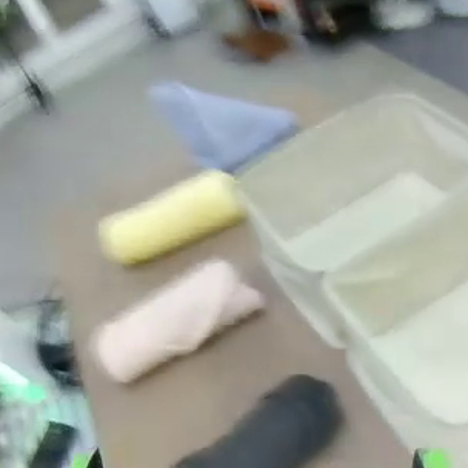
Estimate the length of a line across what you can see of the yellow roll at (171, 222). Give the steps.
Actual size ≈ 8.8 cm
Opposite edges: (159, 194), (181, 245)
Apparent size = √((181 − 159)² + (245 − 194)²) = 56 px
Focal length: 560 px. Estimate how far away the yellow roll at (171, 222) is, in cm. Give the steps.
Depth = focal length × actual size / apparent size = 560 × 8.8 / 56 = 88.0 cm
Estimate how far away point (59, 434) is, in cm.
90.8
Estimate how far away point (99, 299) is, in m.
0.88
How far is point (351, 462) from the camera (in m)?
0.57
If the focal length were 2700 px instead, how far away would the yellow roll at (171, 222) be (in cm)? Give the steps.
Depth = focal length × actual size / apparent size = 2700 × 8.8 / 56 = 424.3 cm
